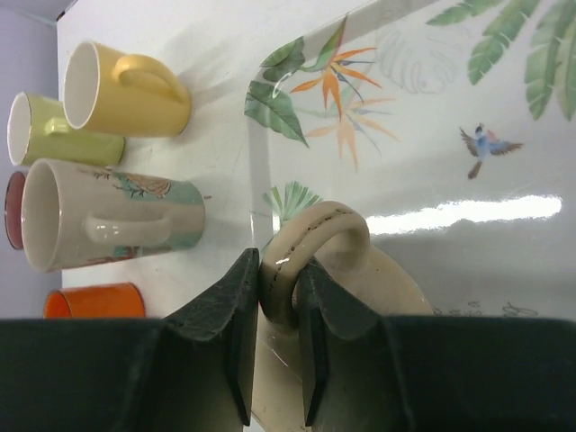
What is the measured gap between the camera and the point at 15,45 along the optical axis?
607mm

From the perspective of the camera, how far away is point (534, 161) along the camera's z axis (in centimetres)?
18.7

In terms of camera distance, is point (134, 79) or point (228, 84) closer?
point (134, 79)

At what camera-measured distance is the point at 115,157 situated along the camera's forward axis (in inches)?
18.27

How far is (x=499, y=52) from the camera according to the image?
199mm

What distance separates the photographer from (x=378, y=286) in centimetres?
16.2

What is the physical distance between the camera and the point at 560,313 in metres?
0.18

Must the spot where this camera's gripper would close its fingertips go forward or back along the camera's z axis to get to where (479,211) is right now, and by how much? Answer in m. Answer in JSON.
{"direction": "forward", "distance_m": 0.053}

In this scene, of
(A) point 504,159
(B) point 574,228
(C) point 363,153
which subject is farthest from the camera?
(C) point 363,153

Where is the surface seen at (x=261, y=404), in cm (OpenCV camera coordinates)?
(-1.0, 7.6, 14.0)

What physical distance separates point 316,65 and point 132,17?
326mm

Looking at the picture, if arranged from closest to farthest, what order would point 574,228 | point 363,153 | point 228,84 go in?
point 574,228
point 363,153
point 228,84

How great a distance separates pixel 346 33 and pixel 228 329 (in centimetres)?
25.1

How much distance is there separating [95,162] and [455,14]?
420mm

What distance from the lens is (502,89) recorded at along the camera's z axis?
0.646 feet

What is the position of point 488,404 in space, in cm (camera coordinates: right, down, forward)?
(1.7, 1.6, 2.9)

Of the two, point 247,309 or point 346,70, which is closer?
point 247,309

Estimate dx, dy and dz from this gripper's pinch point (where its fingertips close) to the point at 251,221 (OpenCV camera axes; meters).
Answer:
(-0.028, -0.012, 0.170)

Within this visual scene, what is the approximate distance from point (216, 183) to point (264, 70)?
0.388ft

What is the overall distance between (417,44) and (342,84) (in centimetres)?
5.7

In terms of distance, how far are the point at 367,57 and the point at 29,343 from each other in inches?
10.38

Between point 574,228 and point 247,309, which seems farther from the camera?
point 574,228

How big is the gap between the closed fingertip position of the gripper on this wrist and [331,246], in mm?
24

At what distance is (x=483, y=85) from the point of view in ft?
0.67

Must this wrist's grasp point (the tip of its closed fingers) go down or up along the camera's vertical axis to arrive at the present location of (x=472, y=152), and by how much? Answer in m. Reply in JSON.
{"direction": "up", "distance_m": 0.055}

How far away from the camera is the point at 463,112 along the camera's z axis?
0.21 m

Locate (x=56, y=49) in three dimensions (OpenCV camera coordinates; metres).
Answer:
(-0.431, -0.311, 0.657)
